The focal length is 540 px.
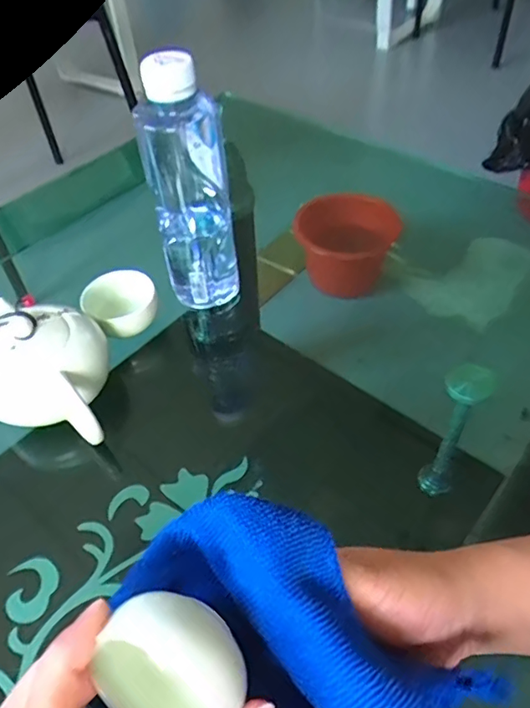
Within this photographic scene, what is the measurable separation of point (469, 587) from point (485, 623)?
1.9 cm

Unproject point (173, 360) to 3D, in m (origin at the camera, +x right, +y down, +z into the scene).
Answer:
(-0.113, 0.008, 0.661)

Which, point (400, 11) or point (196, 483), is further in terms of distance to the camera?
point (400, 11)

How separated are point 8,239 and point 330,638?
101.2cm

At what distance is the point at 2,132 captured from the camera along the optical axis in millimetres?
1383

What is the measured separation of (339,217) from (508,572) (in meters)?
0.78

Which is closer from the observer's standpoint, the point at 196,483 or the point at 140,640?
the point at 140,640

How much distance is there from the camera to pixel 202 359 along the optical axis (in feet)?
2.11

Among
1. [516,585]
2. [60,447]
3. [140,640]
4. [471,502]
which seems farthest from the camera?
[471,502]

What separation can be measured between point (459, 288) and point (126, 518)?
0.86 m

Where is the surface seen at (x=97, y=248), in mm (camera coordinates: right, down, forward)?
(-323, -204, 1033)

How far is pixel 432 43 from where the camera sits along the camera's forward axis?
6.742ft

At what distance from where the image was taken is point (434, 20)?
201.4cm

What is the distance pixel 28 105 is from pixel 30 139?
0.270 feet

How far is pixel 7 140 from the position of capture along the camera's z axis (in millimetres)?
1393

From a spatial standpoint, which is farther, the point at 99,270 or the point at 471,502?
the point at 99,270

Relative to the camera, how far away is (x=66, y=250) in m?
1.04

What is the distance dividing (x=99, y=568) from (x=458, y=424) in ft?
1.07

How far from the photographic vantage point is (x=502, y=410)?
865 millimetres

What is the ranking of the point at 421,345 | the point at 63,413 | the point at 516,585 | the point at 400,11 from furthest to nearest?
the point at 400,11, the point at 421,345, the point at 63,413, the point at 516,585

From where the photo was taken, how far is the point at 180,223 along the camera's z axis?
412 mm

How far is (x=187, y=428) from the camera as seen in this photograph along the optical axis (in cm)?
69.5

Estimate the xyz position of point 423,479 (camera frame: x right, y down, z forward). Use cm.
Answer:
(14.6, 11.6, 49.3)
